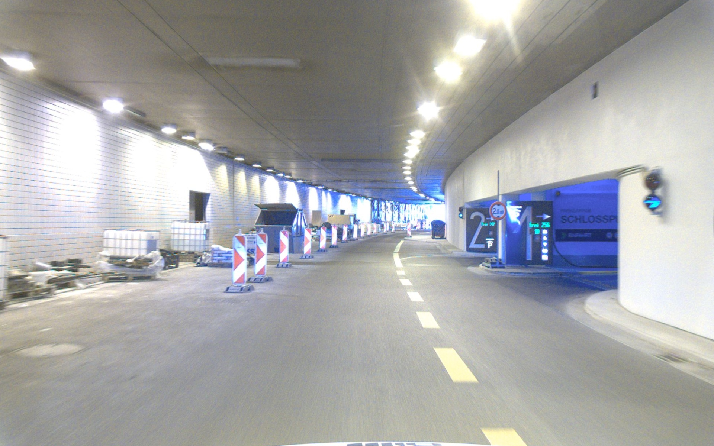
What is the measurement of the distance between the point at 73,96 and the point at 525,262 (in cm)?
1393

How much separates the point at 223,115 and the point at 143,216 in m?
4.41

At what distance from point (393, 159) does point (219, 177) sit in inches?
333

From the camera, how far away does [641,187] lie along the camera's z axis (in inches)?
383

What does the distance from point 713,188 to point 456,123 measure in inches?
439

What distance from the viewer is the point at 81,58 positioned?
1175 centimetres

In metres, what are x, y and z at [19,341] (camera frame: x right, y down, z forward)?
(-4.25, 1.44, 7.42)

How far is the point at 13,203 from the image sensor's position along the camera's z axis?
40.7 ft

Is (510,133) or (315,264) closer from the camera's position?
(510,133)

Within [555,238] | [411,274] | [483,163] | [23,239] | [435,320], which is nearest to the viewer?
[435,320]

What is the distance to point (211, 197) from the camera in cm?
2707

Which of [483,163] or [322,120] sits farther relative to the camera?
[483,163]

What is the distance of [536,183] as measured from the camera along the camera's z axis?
15.7m

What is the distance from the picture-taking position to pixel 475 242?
1157 inches

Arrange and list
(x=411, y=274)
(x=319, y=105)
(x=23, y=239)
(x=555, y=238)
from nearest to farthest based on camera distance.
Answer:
(x=23, y=239) < (x=319, y=105) < (x=411, y=274) < (x=555, y=238)

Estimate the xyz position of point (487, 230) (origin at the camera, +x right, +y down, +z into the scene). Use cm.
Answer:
(605, 51, 2921)

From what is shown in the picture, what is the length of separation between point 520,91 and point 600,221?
7.51 meters

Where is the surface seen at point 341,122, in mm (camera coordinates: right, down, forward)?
(-680, -2905, 18970)

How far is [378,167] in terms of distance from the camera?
34.7 meters

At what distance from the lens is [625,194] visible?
10.6 metres

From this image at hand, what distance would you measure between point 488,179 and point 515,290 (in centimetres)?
951

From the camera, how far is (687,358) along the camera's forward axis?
706 centimetres

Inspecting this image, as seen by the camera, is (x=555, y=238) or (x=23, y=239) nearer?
(x=23, y=239)
